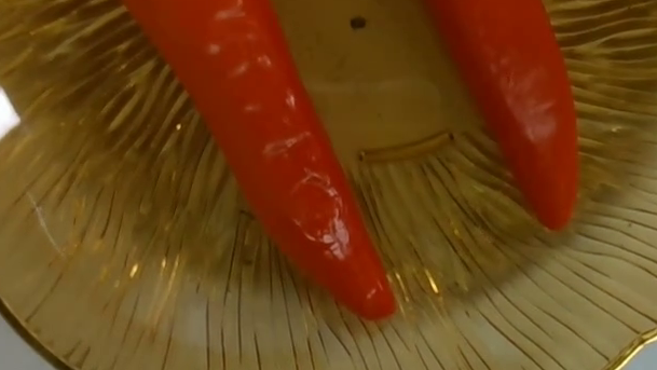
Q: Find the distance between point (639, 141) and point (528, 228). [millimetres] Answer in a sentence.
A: The distance of point (639, 141) from point (528, 228) is about 39 millimetres.
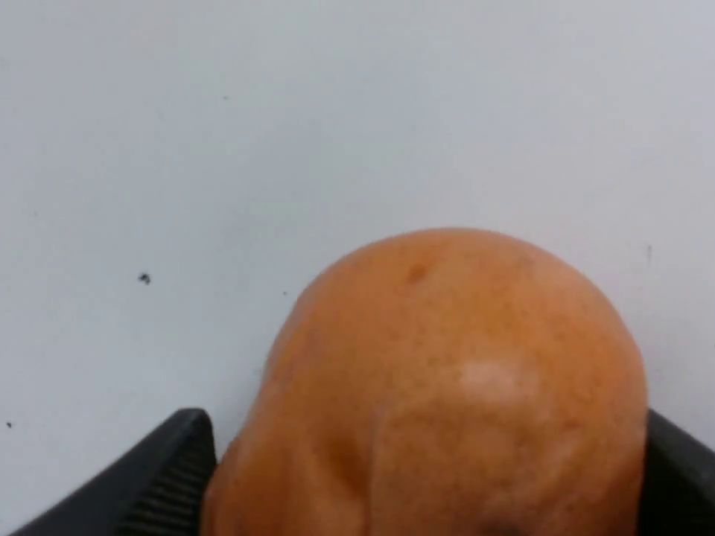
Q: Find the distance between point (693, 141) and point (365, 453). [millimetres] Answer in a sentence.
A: The distance of point (693, 141) from point (365, 453) is about 80 millimetres.
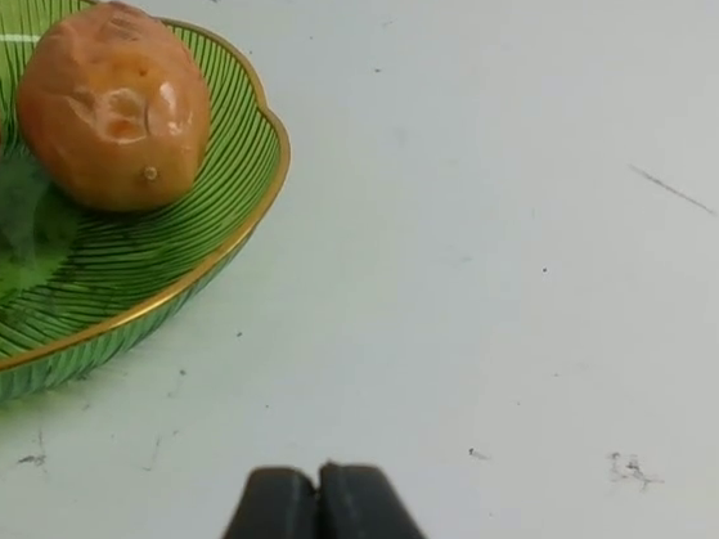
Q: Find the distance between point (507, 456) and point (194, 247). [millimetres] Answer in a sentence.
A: The distance of point (507, 456) from point (194, 247) is about 118 millimetres.
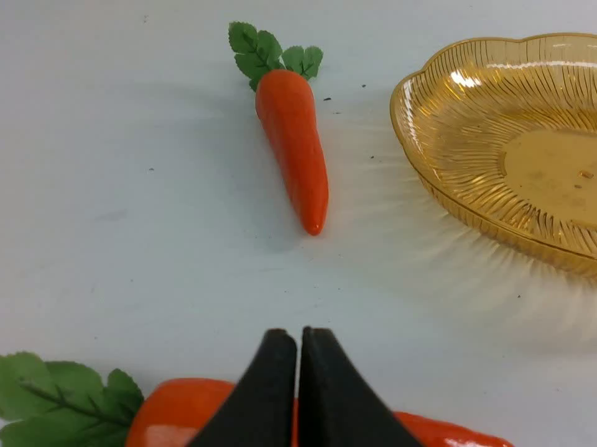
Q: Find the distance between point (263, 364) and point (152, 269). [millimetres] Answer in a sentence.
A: The distance of point (263, 364) from point (152, 269) is about 222 millimetres.
